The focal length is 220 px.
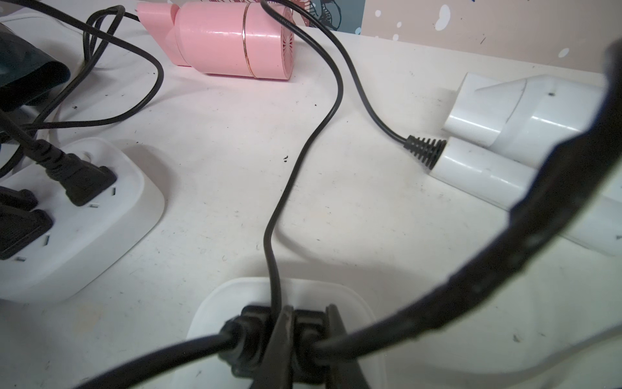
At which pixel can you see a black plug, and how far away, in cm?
(310, 334), 7.8 cm

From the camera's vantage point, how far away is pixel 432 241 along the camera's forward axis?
0.529 feet

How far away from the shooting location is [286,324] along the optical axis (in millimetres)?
81

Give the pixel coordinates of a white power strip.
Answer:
[215, 303]

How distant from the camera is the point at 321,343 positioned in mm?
68

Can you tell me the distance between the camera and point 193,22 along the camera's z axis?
22.3cm

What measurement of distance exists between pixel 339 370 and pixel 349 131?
19.1cm

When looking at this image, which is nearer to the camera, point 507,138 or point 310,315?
point 310,315

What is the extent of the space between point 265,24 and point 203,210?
177 mm

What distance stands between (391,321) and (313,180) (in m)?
0.15

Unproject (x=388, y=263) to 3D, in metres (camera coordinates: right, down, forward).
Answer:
(0.056, 0.047, 0.153)

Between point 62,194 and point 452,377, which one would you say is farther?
point 62,194

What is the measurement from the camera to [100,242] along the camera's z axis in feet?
0.45

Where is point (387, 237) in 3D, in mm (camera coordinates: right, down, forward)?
(58, 31, 163)

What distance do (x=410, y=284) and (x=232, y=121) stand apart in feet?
0.69

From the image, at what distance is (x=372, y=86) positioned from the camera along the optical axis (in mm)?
258

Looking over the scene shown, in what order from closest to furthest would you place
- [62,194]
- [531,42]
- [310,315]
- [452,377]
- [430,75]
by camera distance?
[310,315] < [452,377] < [62,194] < [430,75] < [531,42]

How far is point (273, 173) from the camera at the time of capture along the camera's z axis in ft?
0.63

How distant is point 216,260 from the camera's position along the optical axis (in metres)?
0.15
